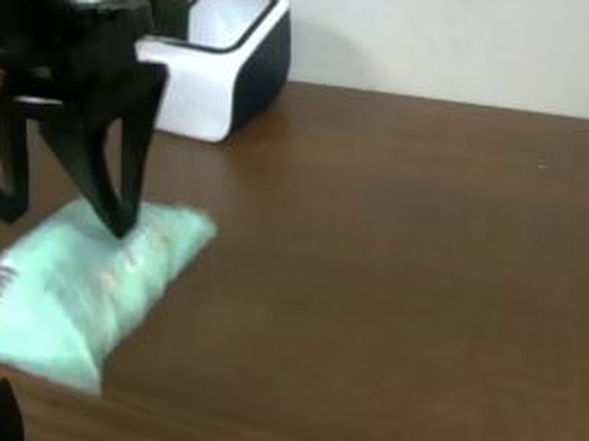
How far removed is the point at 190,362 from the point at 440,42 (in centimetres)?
36.8

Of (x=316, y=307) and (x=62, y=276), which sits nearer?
(x=62, y=276)

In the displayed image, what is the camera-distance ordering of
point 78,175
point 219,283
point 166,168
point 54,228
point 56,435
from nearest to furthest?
point 78,175 < point 56,435 < point 54,228 < point 219,283 < point 166,168

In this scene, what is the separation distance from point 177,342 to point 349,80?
348mm

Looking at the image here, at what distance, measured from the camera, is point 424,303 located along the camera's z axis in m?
0.39

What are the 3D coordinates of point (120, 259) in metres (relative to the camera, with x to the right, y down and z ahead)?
(-0.083, 0.018, 0.354)

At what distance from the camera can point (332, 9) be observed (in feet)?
2.00

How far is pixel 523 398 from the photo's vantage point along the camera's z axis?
13.01 inches

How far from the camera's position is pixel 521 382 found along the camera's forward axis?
13.33 inches

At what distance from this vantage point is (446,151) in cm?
53.9

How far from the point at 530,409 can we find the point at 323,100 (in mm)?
362

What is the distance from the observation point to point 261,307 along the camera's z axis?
38.8 cm

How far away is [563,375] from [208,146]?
31.3 centimetres

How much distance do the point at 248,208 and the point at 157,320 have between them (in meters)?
0.12

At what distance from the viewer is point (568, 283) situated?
1.312 ft

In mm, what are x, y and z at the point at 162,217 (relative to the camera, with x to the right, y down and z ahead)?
(-69, -2, 384)

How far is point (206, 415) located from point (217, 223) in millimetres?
156

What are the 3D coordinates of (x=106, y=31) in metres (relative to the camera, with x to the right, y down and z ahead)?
(-0.073, -0.074, 0.283)

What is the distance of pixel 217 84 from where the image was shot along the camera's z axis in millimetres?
523

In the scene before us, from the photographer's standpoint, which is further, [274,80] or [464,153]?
[274,80]

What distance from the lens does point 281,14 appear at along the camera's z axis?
0.56 meters

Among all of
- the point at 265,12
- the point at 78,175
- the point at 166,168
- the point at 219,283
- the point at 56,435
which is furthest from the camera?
the point at 265,12
